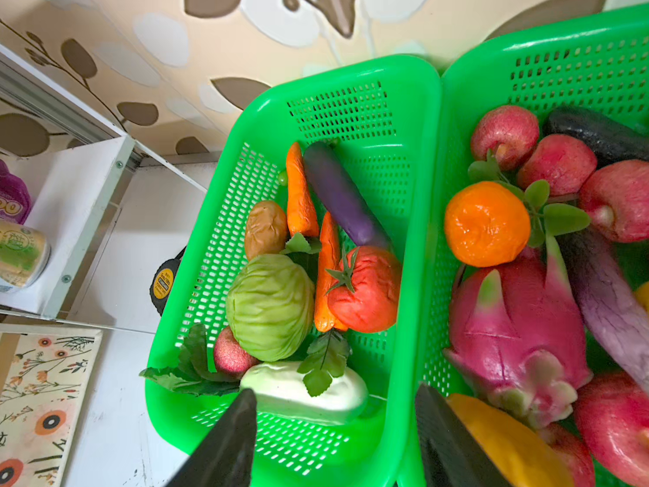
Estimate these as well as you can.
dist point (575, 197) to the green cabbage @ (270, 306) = 11 in
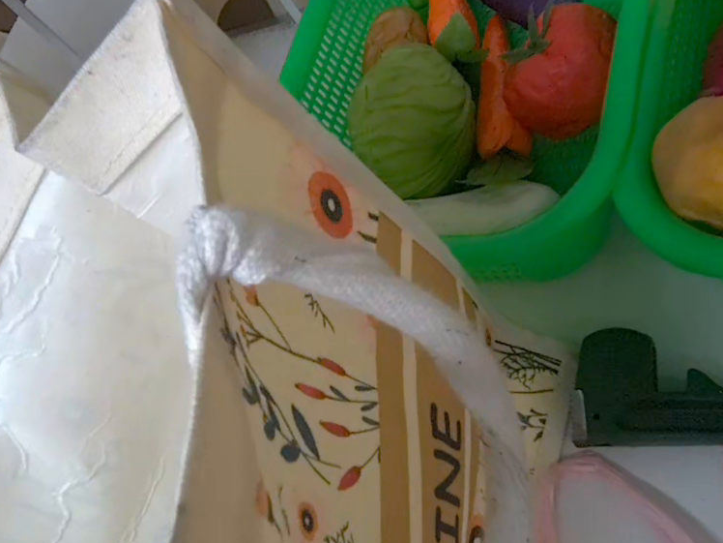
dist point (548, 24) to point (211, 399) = 14 in
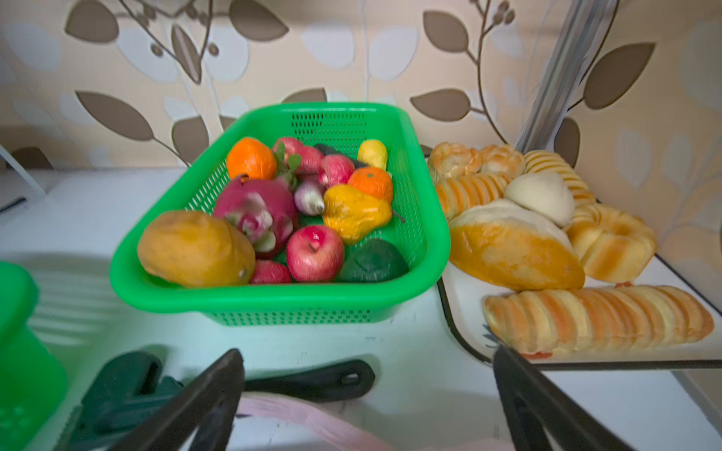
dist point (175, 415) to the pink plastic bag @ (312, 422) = 6 in
